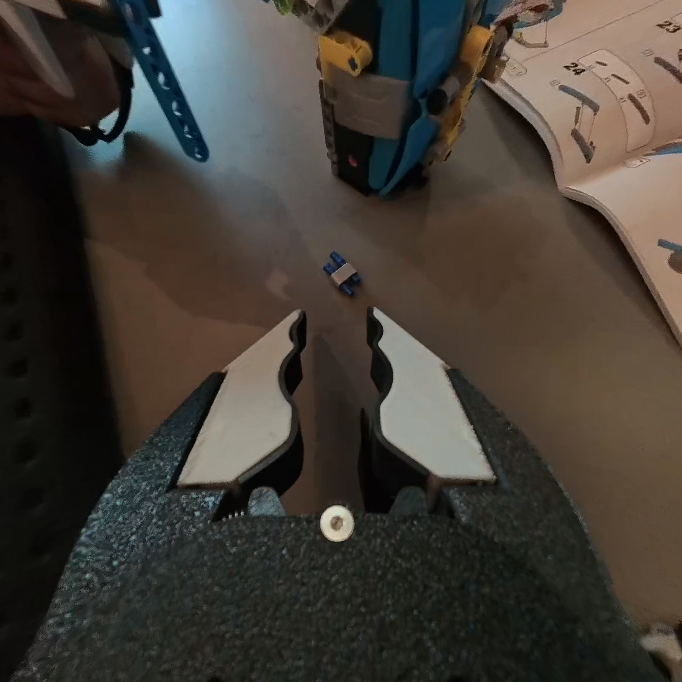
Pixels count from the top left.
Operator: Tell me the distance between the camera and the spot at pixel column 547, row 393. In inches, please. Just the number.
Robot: 5.9
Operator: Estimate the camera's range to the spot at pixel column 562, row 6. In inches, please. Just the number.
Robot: 7.9
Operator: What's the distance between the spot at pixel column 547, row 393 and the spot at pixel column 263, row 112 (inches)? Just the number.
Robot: 10.2
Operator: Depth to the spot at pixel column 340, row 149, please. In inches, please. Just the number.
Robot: 6.5
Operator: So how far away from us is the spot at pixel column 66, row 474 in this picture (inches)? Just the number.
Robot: 5.4
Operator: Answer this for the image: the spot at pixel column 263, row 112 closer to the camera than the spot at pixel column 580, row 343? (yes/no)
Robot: no
